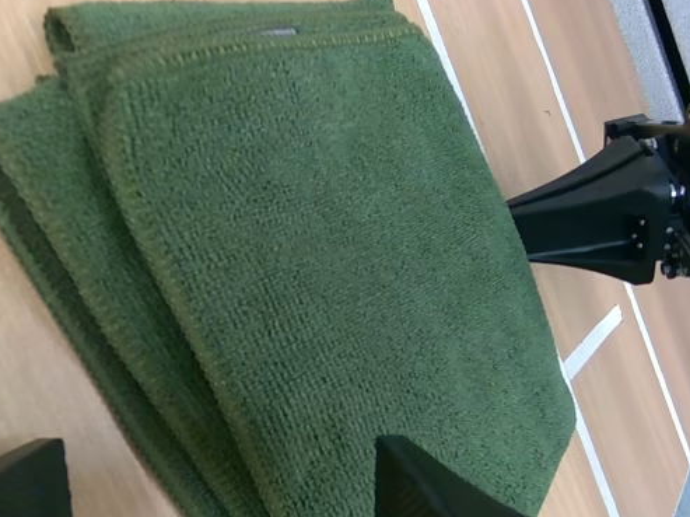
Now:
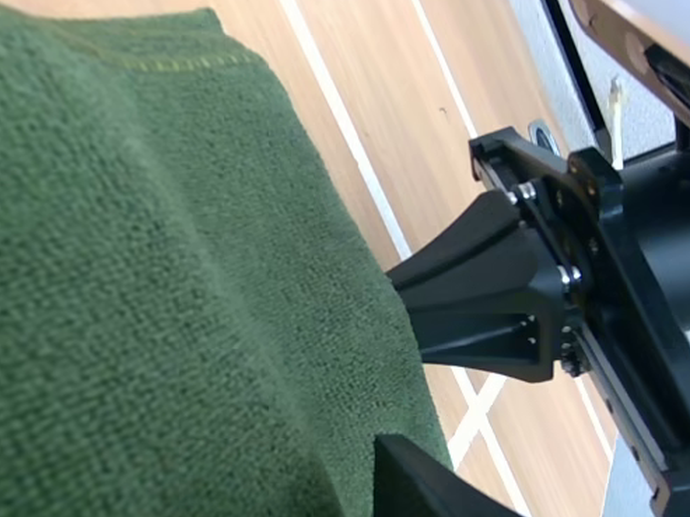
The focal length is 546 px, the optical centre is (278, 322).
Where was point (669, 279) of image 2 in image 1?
out of view
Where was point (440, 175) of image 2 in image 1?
[541, 167]
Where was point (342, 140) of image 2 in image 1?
hidden
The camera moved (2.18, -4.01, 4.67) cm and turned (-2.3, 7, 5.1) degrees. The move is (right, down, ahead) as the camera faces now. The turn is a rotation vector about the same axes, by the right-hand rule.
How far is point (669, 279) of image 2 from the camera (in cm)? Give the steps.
Same point in image 1: out of view, so can't triangulate
Depth ≈ 16.1 cm
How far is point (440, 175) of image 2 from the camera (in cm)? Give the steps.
Same point in image 1: (541, 167)
Lens distortion: small
With the camera's turn undone = (541, 167) rotated by (2.3, -7, -5.1) degrees = (451, 132)
Shift in y = 132 − 175 = -43 px
Pixels from centre = 132 − 322 = -190 px
Depth = (focal length × move down − pixels from centre × move ahead) ÷ shift = (546 × (-4.01) − (-190) × 4.67) ÷ (-43) = (-2189.46 − (-887.3)) ÷ (-43) = -1302.16 ÷ (-43) = 30.3 cm
